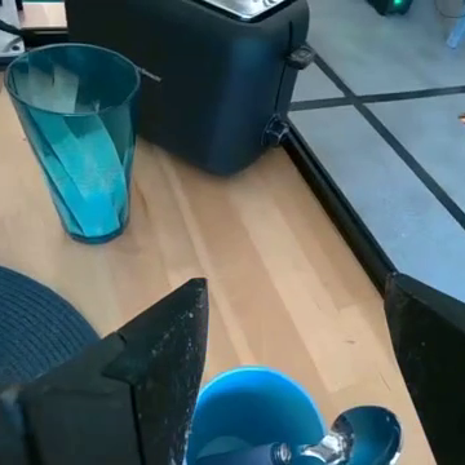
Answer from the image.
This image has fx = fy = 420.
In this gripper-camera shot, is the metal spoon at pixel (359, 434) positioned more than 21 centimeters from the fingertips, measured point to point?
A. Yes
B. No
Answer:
B.
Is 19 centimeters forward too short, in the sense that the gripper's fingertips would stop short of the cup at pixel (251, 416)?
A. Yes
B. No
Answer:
B.
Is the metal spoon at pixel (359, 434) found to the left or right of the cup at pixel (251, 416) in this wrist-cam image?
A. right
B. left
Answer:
A.
